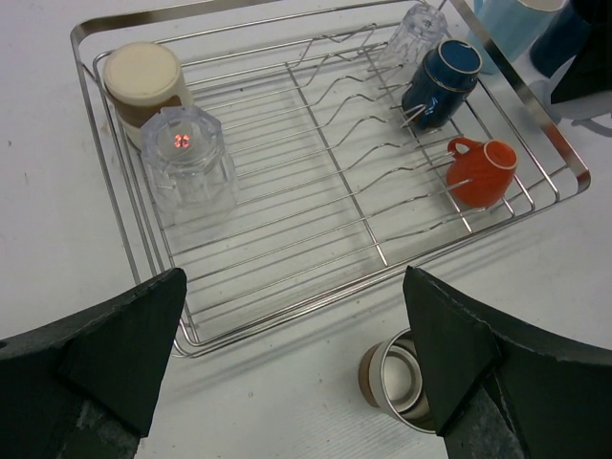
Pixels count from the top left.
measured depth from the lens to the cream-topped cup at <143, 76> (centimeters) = 31.0
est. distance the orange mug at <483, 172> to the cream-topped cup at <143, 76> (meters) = 0.329
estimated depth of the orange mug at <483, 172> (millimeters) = 377
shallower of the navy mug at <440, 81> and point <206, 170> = point <206, 170>
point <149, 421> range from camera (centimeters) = 11.6
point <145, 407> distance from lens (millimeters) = 114
